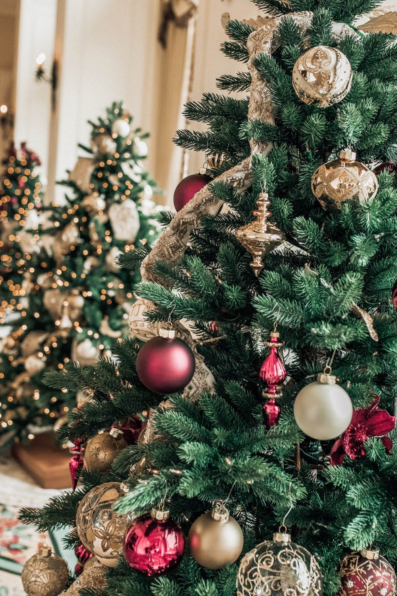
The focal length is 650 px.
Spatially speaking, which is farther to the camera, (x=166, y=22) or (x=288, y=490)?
(x=166, y=22)

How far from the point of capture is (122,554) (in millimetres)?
936

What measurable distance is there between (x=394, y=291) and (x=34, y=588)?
86 cm

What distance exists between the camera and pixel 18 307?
164 inches

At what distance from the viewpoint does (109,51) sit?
4283 mm

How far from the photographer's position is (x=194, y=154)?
8.50ft

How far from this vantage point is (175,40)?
4245 mm

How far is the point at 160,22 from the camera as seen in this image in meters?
4.37

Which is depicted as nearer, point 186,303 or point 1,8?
point 186,303

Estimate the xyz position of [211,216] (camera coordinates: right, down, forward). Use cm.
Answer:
(2, -13, 102)

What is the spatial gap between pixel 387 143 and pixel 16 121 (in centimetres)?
530

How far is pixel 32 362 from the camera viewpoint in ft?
8.92

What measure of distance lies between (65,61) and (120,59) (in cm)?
36

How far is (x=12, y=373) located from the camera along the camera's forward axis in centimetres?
286

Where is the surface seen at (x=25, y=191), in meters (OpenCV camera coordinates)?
(-1.36, -0.84, 5.14)

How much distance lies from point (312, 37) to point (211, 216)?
11.7 inches

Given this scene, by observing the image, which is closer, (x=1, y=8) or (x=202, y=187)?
(x=202, y=187)

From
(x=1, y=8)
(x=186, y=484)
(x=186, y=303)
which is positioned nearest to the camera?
(x=186, y=484)

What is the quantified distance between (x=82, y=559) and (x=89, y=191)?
5.89 feet

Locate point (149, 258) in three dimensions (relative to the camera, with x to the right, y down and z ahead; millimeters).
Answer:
(-76, -63, 1026)

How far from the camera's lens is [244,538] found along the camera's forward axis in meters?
0.88

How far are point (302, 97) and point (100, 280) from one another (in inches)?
74.4

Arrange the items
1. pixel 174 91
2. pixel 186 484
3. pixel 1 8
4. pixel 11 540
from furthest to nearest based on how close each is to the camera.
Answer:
pixel 1 8 → pixel 174 91 → pixel 11 540 → pixel 186 484
